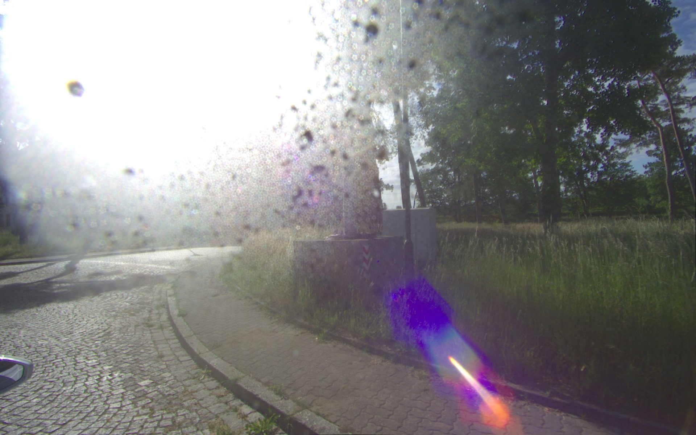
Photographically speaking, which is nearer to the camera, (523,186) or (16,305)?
(16,305)

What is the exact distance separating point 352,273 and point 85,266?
42.4 feet

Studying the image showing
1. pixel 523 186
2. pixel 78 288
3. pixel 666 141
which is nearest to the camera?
pixel 78 288

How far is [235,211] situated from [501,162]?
125 feet

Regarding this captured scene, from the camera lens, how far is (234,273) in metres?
8.51

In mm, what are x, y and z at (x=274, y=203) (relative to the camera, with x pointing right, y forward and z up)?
(-11321, 54719, 3114)

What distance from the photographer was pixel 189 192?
137 feet

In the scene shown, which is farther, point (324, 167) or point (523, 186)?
point (324, 167)

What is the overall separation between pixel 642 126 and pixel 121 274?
2007 cm

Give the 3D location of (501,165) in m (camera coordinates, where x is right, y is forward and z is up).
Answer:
(6.66, 15.51, 2.46)

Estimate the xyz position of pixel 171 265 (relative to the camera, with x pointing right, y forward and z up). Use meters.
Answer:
(-6.88, 13.82, -1.54)

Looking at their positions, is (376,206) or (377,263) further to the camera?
(376,206)

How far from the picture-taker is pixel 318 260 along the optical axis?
5669 mm

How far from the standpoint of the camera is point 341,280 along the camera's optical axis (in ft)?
17.3

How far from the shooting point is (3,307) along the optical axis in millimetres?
6797

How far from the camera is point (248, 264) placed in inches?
346

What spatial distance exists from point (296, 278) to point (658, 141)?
54349mm

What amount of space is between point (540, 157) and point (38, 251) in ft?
86.7

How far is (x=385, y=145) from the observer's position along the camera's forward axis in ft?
32.6

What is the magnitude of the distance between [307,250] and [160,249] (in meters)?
19.9

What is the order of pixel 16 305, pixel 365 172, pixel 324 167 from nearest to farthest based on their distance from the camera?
pixel 16 305, pixel 365 172, pixel 324 167

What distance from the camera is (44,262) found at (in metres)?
15.3

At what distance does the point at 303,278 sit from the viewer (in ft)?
18.8
